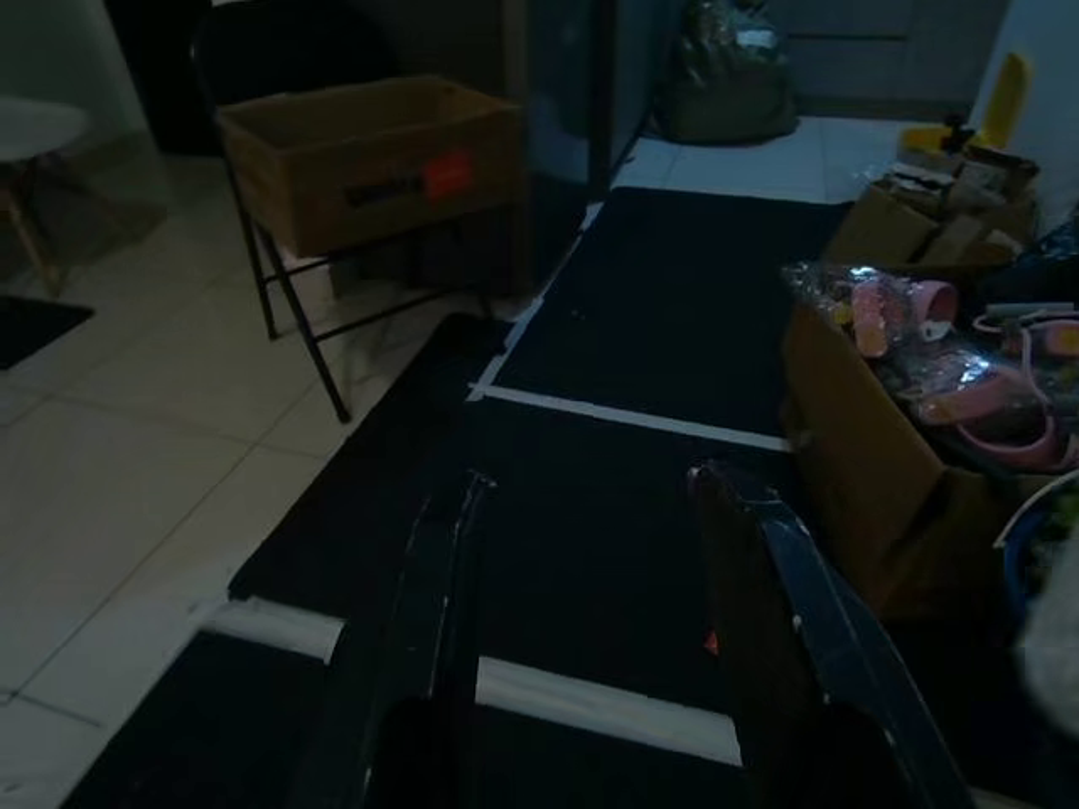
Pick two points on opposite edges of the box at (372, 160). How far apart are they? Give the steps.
Real size ≈ 50.4 cm
Opposite edges: (239, 187), (524, 130)
Size in pixels = sqrt((524 - 239)^2 + (187 - 130)^2) = 291 px
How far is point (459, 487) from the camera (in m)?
0.102
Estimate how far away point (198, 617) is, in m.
1.042
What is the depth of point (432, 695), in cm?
6.5
